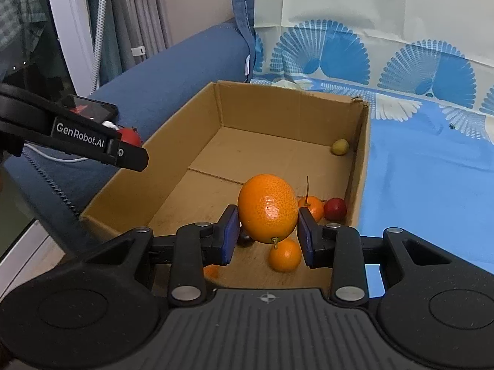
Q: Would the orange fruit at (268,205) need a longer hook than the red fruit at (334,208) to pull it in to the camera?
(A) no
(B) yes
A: A
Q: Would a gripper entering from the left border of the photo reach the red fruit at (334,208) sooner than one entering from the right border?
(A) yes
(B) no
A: B
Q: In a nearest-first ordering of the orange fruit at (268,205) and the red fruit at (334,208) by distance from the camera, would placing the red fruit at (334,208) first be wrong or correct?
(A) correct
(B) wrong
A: B
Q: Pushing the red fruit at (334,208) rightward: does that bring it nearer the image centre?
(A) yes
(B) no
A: B
